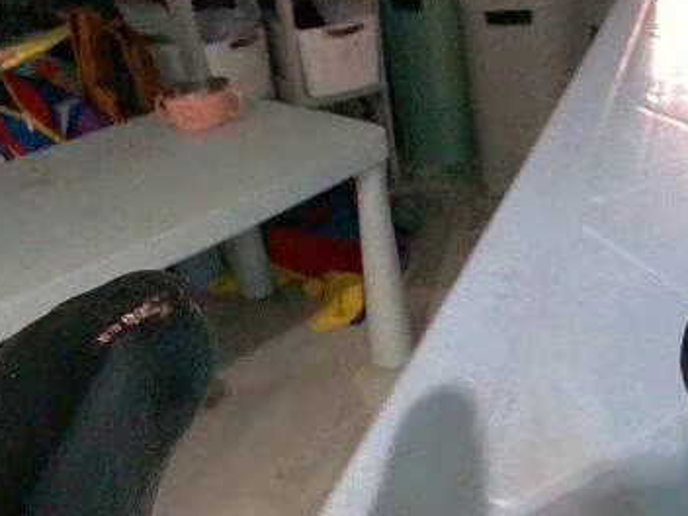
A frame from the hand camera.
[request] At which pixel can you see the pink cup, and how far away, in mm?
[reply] [196, 104], 1329 millimeters
